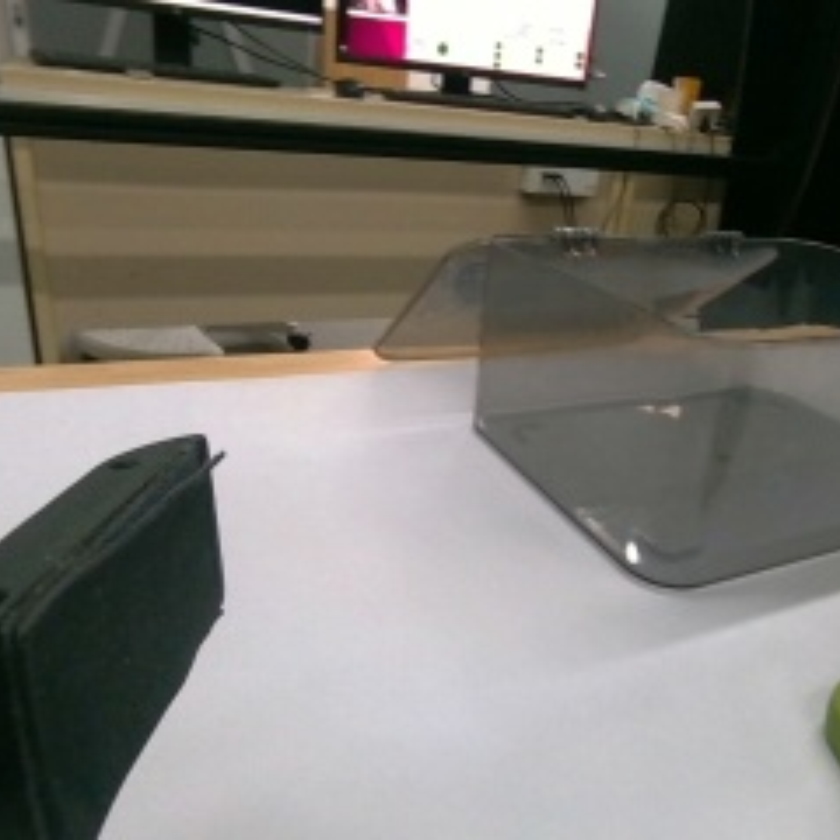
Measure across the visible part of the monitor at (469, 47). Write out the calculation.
Real size ≈ 60.1 cm
Opposite edges: (337, 47), (589, 47)
Size in pixels = 589 - 337 = 252 px
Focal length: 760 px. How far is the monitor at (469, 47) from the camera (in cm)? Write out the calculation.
Distance from the camera = focal length * real size / size in pixels = 760 * 60.1 / 252 = 181.3 cm
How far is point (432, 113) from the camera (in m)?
1.46
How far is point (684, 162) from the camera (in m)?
1.37
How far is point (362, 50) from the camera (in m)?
1.72
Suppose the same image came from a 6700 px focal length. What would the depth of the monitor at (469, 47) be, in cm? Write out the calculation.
Distance from the camera = focal length * real size / size in pixels = 6700 * 60.1 / 252 = 1597.9 cm
